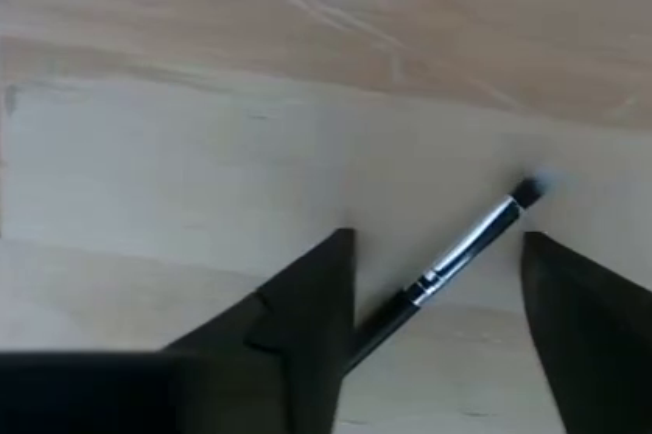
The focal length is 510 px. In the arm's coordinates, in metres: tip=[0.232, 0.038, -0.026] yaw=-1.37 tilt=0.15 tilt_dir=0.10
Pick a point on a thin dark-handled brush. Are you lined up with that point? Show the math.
Thin dark-handled brush: pixel (473, 241)
Going straight down, the gripper lands at: (442, 252)
Offset right in the picture ≈ 0.006 m
Offset up in the picture ≈ 0.003 m
Picture right, in the arm's axes = (cos(yaw), sin(yaw)) = (cos(-1.37), sin(-1.37)) = (0.199, -0.980)
Picture up, in the arm's axes = (-sin(yaw), cos(yaw)) = (0.980, 0.199)
Move = offset right × picture right + offset up × picture up = 0.006 × (0.199, -0.980) + 0.003 × (0.980, 0.199) = (0.004, -0.005) m
Goal = tip + move = (0.232, 0.038) + (0.004, -0.005) = (0.236, 0.033) m
Distance to move = √(0.004² + (-0.005)²) = 0.006 m
Lined up (within 0.02 m)? 0.006 < 0.02, so yes
